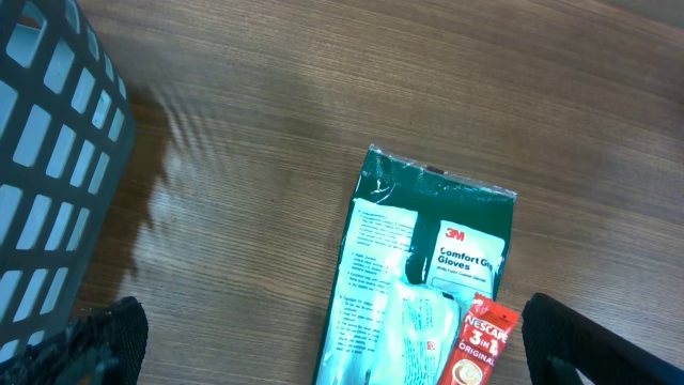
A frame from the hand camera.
Input: I want to know how far the glove packet at pixel (x=428, y=268) is from the camera. Give it in inches. Answer in a sentence.
Output: The estimated depth of the glove packet at pixel (x=428, y=268) from the camera is 10.8 inches.
Input: distance camera the point at (x=314, y=188)
Give it in inches. Answer in a sentence.
Output: The distance from the camera to the point at (x=314, y=188) comes out to 11.4 inches.
Input: Hey, which is nearer the camera, the point at (x=245, y=233) or the point at (x=534, y=70)? Answer in a sentence.
Output: Of the point at (x=245, y=233) and the point at (x=534, y=70), the camera is closer to the point at (x=245, y=233).
Input: Say which is nearer to the lens: the point at (x=494, y=85) or the point at (x=470, y=246). Answer in a sentence.
Output: Of the point at (x=494, y=85) and the point at (x=470, y=246), the lower depth value goes to the point at (x=470, y=246).
Input: What's the camera depth reading for the point at (x=428, y=220) (inches)? Answer in a sentence.
Output: From the look of it, the point at (x=428, y=220) is 11.1 inches from the camera.
Input: So how far away from us is the point at (x=579, y=247) in this picture (inches)? Answer in a sentence.
Output: Relative to the camera, the point at (x=579, y=247) sits at a depth of 12.3 inches.
